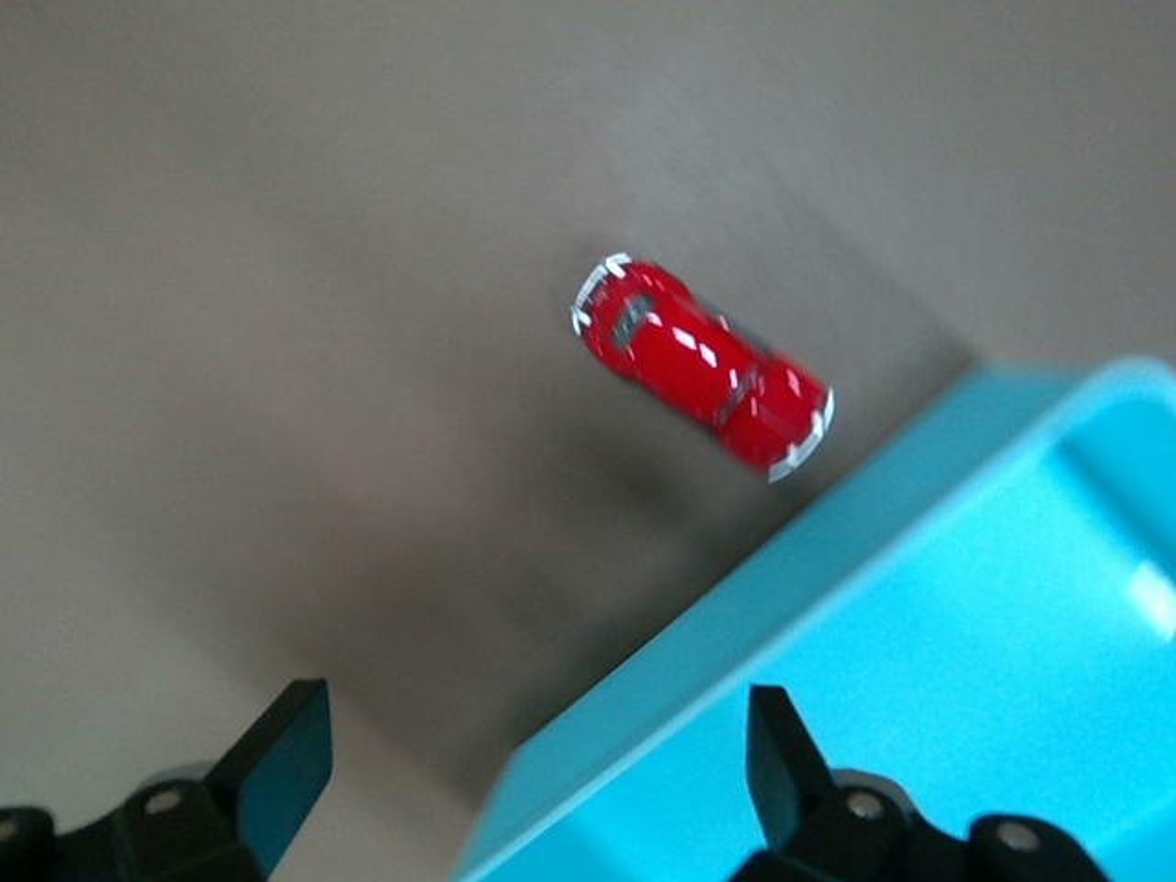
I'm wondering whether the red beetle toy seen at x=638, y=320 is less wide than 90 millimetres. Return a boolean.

True

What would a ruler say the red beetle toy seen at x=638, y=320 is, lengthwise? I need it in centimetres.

12.2 centimetres.

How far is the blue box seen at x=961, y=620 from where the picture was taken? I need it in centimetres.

32.8 centimetres.

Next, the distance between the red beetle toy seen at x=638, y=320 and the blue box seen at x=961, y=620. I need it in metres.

0.206 metres.

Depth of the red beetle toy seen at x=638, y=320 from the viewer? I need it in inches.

11.5 inches.

